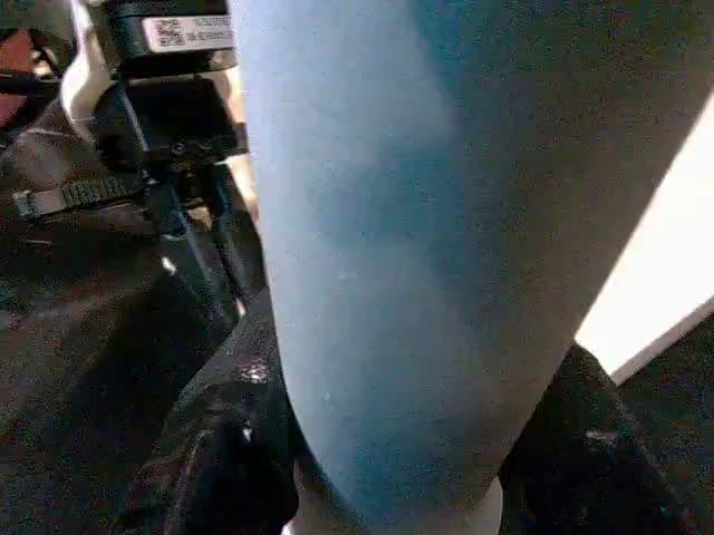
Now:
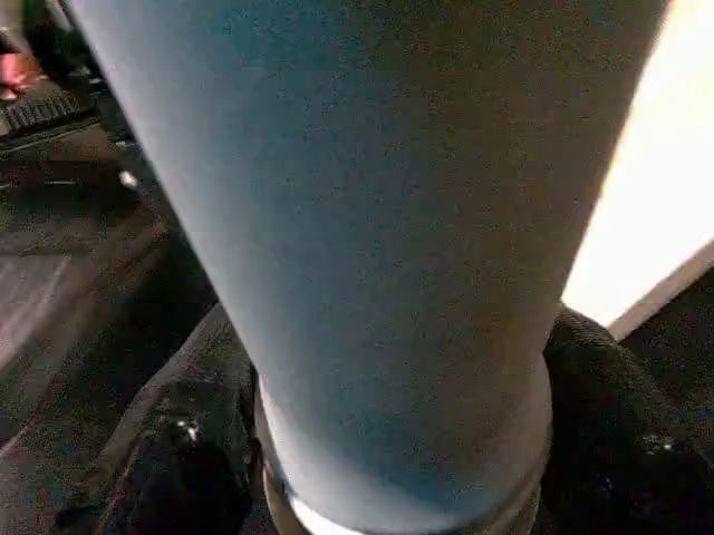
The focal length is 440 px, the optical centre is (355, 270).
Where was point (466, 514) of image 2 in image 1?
out of view
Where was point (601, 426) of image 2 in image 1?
on the gripper
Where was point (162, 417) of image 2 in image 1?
on the gripper
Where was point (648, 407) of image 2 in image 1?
on the gripper
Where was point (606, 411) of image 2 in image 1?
on the gripper
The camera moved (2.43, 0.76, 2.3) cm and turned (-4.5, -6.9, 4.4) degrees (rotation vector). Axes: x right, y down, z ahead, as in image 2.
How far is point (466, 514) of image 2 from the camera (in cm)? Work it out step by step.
Match in image 1: out of view, so can't triangulate
Depth ~ 7.2 cm
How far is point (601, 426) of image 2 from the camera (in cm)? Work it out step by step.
Match in image 1: it moves with the camera, so can't triangulate
Depth ~ 6.7 cm
